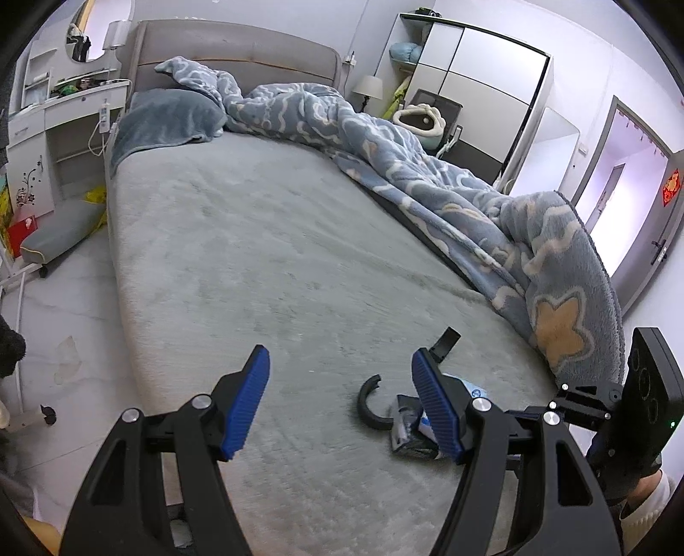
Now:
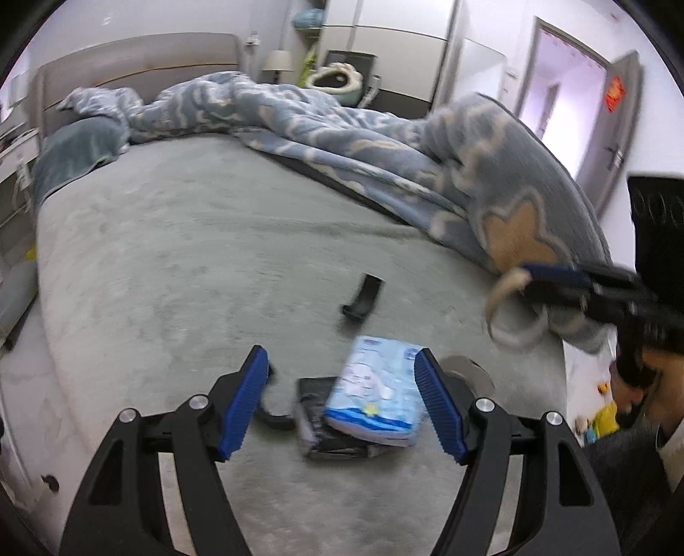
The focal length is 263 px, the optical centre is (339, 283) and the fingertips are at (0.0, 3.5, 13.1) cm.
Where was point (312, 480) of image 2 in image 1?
[393, 470]
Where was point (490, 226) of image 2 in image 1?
[542, 310]
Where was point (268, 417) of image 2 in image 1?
[377, 418]
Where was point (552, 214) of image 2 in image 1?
[589, 312]
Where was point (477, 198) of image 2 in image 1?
[538, 286]
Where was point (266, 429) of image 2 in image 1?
[366, 428]
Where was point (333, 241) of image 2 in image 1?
[421, 290]
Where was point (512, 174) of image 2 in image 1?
[569, 273]
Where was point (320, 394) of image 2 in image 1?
[412, 408]
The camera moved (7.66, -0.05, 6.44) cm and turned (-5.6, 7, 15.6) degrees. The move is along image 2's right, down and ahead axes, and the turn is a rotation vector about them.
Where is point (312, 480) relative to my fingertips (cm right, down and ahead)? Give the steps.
Match in image 1: (393, 470)
Lens distortion: too large to triangulate
Estimated depth ~ 12.9 cm
Right of the camera ~ -1.7 cm
Down from the camera ~ 12.2 cm
From the fingertips = (right, down, depth) - fingertips = (-1.7, 12.2, 12.9) - (0.0, 3.5, 13.1) = (-1.7, 8.7, -0.2) cm
Would the fingertips close on that exact spot? no
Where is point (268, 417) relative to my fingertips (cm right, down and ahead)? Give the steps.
Match in image 1: (377, 418)
Lens distortion: too large to triangulate
Estimated depth ~ 14.6 cm
Right of the camera ~ -4.5 cm
Down from the camera ~ 8.4 cm
From the fingertips = (right, down, depth) - fingertips = (-4.5, 8.4, 14.6) - (0.0, 3.5, 13.1) = (-4.5, 4.9, 1.5) cm
Would the fingertips close on that exact spot? no
